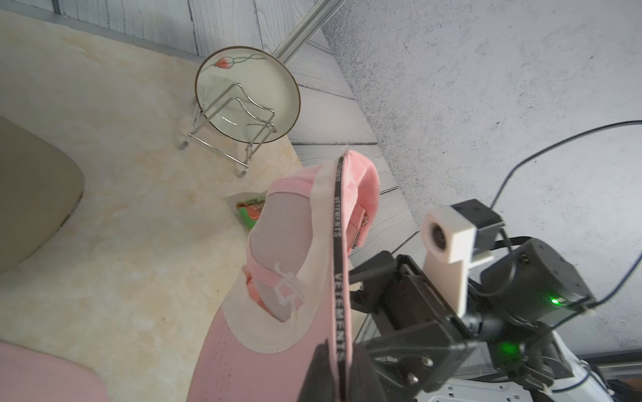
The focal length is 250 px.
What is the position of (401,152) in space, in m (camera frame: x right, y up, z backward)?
(0.349, 0.191, -1.051)

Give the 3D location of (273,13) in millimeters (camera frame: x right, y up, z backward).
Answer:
(-125, 467, -689)

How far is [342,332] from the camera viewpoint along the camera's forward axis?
0.078 meters

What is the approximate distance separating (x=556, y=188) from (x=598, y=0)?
43.8cm

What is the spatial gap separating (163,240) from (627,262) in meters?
1.101

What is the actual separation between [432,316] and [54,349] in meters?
0.358

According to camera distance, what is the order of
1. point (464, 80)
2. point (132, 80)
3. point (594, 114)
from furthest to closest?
point (464, 80) > point (594, 114) > point (132, 80)

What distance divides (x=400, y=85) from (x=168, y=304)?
1025 millimetres

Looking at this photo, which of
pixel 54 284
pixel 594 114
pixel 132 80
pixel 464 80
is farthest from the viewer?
pixel 464 80

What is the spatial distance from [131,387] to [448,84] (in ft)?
3.539

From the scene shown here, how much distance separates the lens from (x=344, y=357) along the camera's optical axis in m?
0.073

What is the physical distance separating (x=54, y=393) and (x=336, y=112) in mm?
829

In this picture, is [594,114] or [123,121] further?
[594,114]

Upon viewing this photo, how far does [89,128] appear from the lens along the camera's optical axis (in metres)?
0.315

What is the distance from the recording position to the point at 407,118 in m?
1.010

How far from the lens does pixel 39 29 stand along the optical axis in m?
0.322

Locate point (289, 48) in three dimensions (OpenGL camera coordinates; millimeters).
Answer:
(-70, 332, -597)

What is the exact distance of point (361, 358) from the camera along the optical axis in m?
0.079

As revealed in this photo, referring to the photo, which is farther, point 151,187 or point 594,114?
point 594,114

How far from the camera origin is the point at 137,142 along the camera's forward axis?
0.355 metres

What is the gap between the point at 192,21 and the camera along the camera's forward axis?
0.502 m

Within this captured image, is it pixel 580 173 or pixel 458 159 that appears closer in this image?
pixel 580 173

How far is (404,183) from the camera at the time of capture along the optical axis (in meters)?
1.066
